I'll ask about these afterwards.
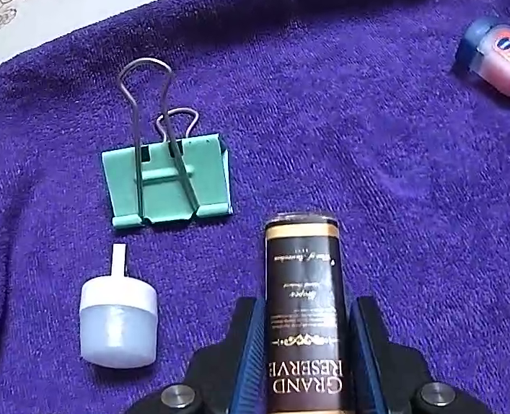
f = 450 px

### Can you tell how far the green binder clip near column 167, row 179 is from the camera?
14.3 cm

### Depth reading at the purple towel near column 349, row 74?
17.8 cm

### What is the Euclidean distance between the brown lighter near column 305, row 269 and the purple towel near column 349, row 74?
9.4 cm

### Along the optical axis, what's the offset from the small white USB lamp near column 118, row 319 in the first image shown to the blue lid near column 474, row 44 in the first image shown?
4.8 cm

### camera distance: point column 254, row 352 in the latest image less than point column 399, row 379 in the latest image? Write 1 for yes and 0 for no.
0

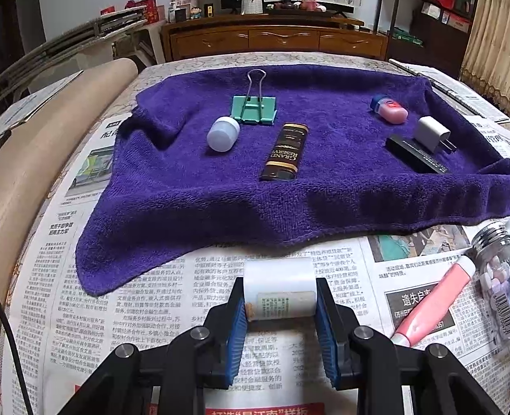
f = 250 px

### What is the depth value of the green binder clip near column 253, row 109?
22.6 cm

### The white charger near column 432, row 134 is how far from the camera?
19.0 cm

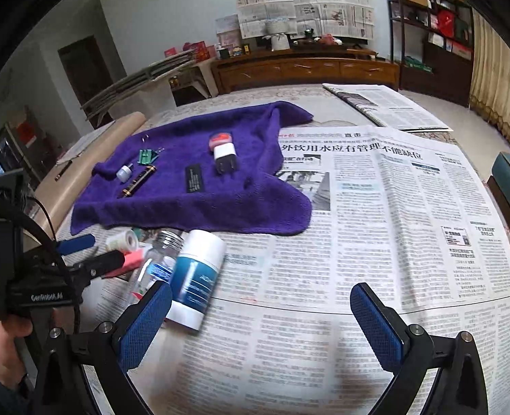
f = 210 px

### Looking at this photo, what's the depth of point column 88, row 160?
40.3 cm

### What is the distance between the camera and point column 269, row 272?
16.5 cm

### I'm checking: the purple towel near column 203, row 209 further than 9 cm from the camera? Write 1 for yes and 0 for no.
1

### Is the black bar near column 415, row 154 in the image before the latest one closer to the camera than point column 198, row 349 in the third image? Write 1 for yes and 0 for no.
0

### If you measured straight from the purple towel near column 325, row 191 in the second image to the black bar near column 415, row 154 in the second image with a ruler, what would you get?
11.9 cm

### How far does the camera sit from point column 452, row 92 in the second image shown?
33.5 cm

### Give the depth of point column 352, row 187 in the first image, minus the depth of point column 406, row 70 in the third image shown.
-116.6 cm

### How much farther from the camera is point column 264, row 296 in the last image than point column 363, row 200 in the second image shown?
2.2 cm

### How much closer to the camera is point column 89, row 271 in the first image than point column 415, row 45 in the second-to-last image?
149.3 cm

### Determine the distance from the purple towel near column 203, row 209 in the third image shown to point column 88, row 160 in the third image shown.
45.0 cm

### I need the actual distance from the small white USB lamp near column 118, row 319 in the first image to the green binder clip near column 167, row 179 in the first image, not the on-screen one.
5.0 cm

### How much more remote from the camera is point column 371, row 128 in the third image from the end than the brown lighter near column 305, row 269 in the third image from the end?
3.7 cm

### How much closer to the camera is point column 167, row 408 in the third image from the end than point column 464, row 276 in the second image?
3.1 cm

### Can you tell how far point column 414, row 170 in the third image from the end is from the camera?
15.0 cm

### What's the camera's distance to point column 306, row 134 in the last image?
29.6 cm

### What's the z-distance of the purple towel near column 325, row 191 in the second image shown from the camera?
12.6 cm

